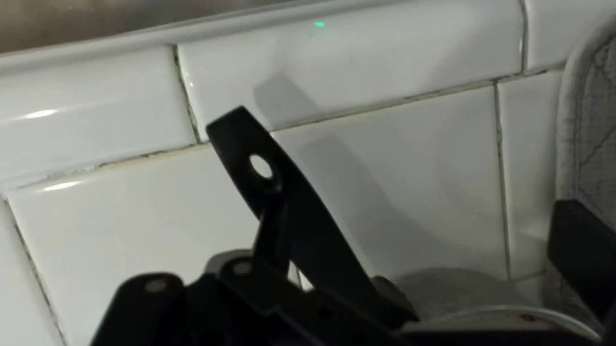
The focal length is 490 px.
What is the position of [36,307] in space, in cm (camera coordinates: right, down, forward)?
(-12.0, 6.0, 22.5)

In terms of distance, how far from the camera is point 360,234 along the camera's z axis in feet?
0.787

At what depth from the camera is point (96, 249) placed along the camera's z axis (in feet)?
0.725

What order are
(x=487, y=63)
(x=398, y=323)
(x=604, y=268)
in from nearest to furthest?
(x=604, y=268)
(x=398, y=323)
(x=487, y=63)

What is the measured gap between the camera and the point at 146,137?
208mm

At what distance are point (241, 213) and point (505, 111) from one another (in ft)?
0.443

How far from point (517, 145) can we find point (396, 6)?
3.62 inches

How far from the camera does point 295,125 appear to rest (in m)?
0.218

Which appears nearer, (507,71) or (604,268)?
(604,268)

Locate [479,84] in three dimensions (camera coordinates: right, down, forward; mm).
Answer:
(81, -42, 225)

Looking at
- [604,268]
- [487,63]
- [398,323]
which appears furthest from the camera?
[487,63]

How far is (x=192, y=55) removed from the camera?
0.664 feet

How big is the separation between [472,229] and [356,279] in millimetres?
91

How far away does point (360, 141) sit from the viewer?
225 millimetres

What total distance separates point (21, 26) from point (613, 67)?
3.680 ft

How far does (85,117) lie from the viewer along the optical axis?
20.2 centimetres

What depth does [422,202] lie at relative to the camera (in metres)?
0.240

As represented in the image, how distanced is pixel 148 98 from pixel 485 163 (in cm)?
16.0

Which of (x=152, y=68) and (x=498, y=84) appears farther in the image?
(x=498, y=84)

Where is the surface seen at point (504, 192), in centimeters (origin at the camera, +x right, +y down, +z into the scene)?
(10.1, 1.0, 24.6)

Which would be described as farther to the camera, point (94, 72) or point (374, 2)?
point (374, 2)

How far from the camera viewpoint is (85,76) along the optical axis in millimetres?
199

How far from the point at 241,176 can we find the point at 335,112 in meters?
0.068
